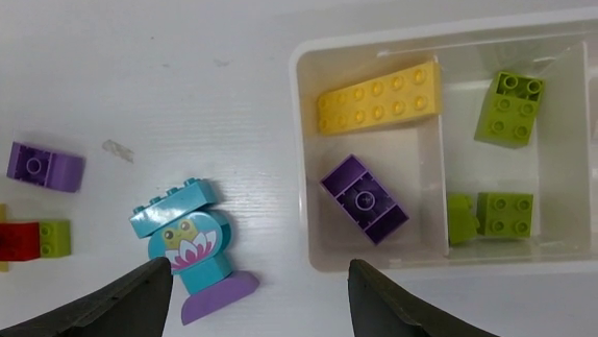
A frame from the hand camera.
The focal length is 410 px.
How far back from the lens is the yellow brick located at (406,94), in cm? 26.0 centimeters.
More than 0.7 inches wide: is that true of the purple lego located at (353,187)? Yes.
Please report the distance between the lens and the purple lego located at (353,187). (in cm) 28.6 centimeters.
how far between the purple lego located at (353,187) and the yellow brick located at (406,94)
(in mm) 69 millimeters.
